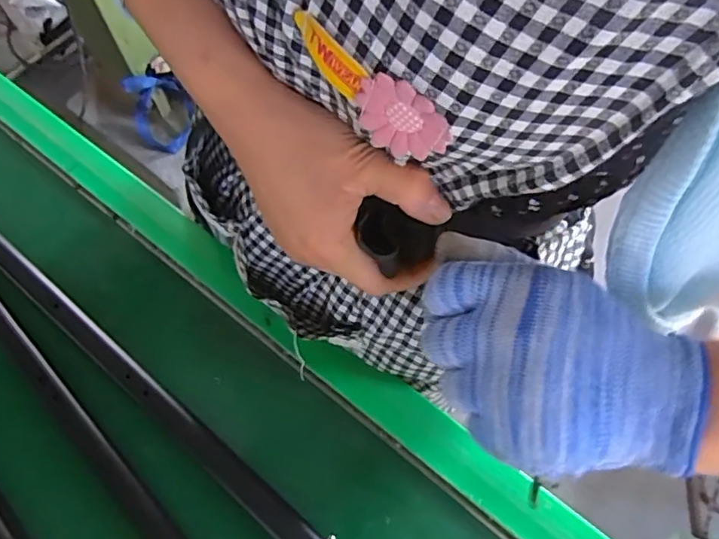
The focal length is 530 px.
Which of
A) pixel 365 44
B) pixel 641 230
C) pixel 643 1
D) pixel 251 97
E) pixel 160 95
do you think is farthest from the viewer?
pixel 160 95

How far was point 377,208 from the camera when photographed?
0.281 meters

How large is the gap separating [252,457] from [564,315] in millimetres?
279

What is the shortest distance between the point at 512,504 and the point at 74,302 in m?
0.398

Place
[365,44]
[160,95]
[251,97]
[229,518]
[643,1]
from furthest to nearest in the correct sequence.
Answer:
[160,95] > [229,518] > [251,97] > [365,44] > [643,1]

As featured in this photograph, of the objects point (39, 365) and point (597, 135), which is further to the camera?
point (39, 365)

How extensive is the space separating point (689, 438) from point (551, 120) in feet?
0.458

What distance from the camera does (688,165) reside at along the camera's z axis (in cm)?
19.6

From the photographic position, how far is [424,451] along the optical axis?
15.77 inches

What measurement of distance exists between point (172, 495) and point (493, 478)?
239mm

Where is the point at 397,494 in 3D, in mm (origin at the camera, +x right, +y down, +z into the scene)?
(28, 168, 385)

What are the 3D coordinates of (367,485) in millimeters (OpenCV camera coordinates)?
(6, 164, 389)

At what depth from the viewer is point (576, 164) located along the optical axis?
0.209 metres

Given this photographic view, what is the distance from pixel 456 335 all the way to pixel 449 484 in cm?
20.5

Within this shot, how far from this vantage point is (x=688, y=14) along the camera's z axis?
155mm

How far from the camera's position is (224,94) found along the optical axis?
0.887ft

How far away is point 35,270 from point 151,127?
3.533 feet

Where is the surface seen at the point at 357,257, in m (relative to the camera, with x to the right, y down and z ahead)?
(-0.001, -0.005, 0.282)

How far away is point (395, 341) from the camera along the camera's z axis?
1.159 feet

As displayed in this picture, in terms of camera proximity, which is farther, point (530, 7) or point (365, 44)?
point (365, 44)

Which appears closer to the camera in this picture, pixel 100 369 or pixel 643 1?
pixel 643 1

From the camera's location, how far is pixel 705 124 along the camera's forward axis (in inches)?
7.20

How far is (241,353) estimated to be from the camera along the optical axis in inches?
17.51
